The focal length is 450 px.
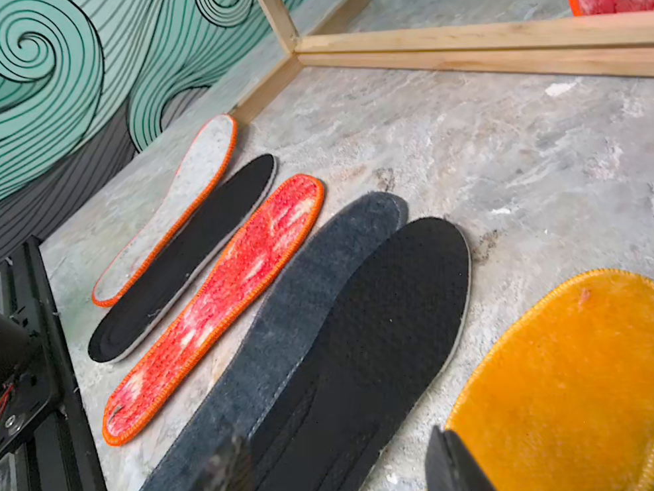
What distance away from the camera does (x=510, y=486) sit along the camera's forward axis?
0.188 metres

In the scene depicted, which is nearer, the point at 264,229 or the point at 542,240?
the point at 542,240

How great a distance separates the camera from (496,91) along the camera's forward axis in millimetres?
357

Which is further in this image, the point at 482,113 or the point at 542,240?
the point at 482,113

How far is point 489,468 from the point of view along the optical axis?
19.5 centimetres

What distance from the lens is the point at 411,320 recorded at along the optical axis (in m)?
0.258

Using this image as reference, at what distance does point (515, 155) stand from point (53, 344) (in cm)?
46.1

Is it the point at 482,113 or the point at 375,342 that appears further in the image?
the point at 482,113

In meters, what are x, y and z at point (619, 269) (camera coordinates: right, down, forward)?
(0.144, 0.011, 0.220)

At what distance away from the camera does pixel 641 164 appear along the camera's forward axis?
0.252 m

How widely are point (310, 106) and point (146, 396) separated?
0.335m

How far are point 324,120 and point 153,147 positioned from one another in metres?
0.349

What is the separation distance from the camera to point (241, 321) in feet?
1.121

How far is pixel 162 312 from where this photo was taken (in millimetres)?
389

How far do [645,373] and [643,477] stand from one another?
39mm

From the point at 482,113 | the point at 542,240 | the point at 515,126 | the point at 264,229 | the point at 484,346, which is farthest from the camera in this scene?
the point at 264,229

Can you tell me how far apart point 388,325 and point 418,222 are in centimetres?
7.1

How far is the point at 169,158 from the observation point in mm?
636

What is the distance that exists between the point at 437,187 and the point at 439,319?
0.364ft

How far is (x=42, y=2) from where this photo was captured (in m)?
0.636

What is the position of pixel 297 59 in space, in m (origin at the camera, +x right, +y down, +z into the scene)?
(-0.038, -0.232, 0.593)

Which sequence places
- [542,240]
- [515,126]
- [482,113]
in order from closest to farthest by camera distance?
[542,240] < [515,126] < [482,113]

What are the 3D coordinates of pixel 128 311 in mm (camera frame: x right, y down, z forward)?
(-183, 57, 414)
